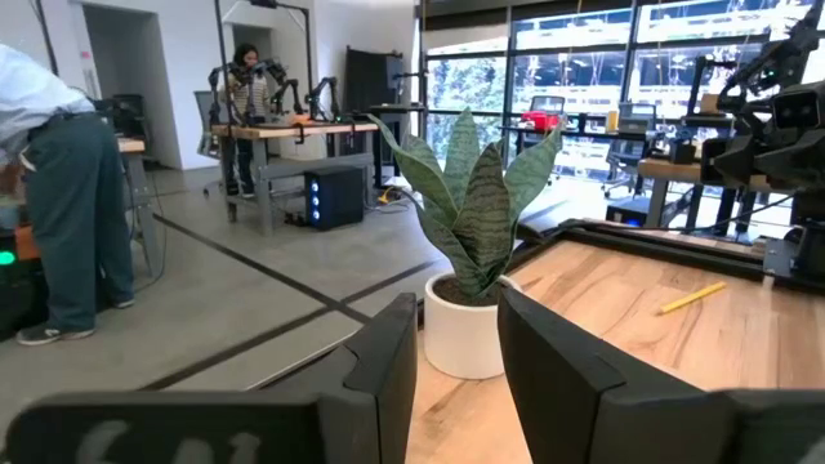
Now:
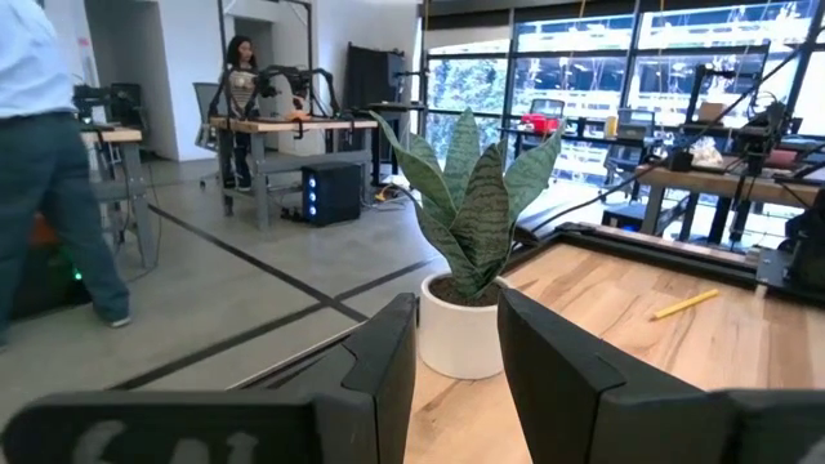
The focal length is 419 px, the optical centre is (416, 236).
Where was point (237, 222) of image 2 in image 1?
[242, 228]
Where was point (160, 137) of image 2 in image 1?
[163, 146]
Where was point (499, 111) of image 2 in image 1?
[499, 109]
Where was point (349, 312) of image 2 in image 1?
[356, 315]
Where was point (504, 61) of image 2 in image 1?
[503, 59]
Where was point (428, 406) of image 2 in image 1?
[435, 407]
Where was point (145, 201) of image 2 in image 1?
[149, 211]
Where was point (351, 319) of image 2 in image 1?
[358, 322]
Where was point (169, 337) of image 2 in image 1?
[177, 344]
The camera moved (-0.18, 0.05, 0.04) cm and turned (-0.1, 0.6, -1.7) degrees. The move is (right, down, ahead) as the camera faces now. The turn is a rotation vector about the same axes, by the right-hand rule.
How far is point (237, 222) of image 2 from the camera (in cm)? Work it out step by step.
Same point in image 1: (242, 228)
Lens distortion: small
Without the rotation = (242, 228) rotated by (0.1, -0.6, 1.7) degrees = (237, 222)
Parallax in x = 237 - 237 = 0 px, too small to triangulate
Depth ≈ 364.2 cm
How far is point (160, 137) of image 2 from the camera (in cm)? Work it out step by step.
Same point in image 1: (163, 146)
Lens distortion: small
Without the rotation = (163, 146) rotated by (0.1, -0.6, 1.7) degrees = (160, 137)
Parallax in x = 160 - 160 = 0 px, too small to triangulate
Depth ≈ 512.0 cm
